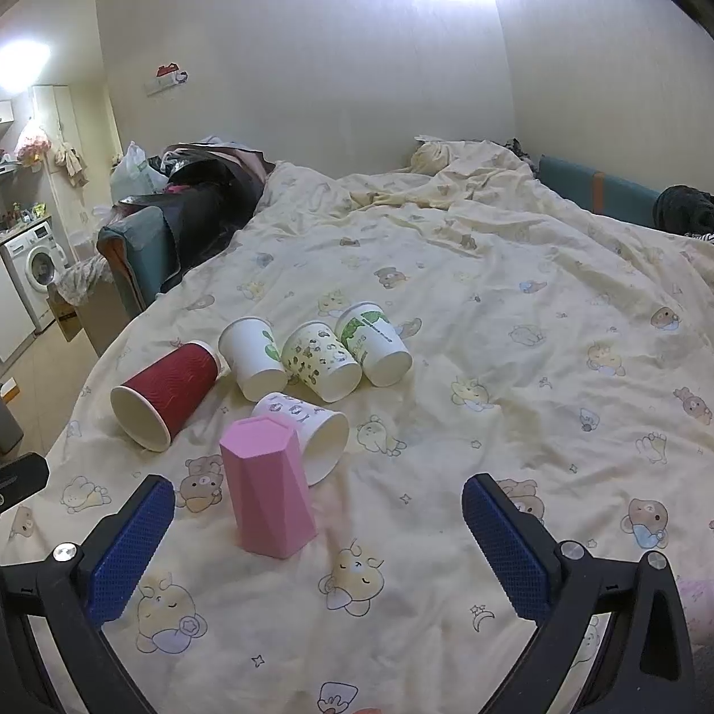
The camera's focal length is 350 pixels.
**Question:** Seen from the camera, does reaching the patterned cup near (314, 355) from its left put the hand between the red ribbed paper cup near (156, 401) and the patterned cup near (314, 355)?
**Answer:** yes

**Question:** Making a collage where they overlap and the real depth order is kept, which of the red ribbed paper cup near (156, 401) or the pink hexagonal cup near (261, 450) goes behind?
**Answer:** the red ribbed paper cup

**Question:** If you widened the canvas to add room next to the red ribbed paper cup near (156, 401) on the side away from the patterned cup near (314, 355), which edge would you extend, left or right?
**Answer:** left

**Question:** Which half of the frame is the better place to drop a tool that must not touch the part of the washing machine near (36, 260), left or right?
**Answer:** right

